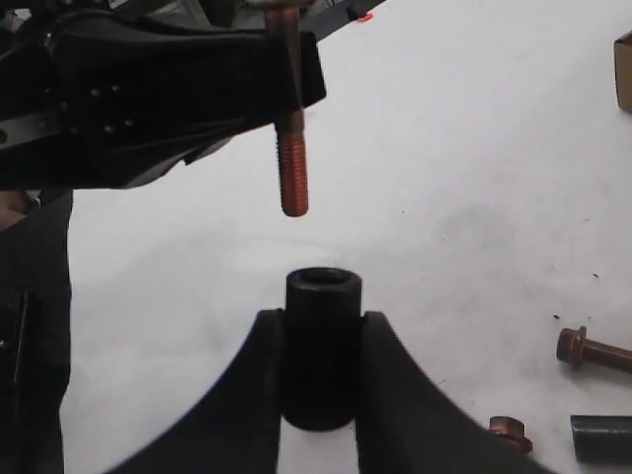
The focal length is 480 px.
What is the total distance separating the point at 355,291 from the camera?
4.25 inches

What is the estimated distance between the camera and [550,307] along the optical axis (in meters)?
0.246

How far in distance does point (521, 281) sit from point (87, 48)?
0.234m

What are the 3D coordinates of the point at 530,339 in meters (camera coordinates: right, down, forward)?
(0.105, 0.060, 0.238)

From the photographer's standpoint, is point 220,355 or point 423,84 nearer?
point 220,355

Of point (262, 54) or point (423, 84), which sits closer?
point (262, 54)

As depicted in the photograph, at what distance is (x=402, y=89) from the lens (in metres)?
0.475

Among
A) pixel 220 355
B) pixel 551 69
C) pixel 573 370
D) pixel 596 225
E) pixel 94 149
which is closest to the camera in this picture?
pixel 94 149

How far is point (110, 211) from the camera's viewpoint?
0.539m

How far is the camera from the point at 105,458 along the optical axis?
11.31 inches

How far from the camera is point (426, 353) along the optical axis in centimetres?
25.5

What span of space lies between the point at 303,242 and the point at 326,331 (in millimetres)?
257

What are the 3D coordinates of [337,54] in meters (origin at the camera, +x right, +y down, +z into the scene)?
(0.028, -0.203, 0.608)

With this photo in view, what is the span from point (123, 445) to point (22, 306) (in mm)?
228

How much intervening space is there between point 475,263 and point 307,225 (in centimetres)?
13.6

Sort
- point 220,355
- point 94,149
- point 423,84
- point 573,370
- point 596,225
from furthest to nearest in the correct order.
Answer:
1. point 423,84
2. point 220,355
3. point 596,225
4. point 573,370
5. point 94,149

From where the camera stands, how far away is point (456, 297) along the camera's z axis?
272mm

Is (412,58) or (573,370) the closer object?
(573,370)

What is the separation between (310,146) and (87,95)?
347 millimetres

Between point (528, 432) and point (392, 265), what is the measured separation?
0.125 metres

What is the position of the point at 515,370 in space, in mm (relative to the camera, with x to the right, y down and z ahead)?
(95, 73, 230)

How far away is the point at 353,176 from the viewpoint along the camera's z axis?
1.313ft

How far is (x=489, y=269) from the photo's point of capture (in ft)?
0.913
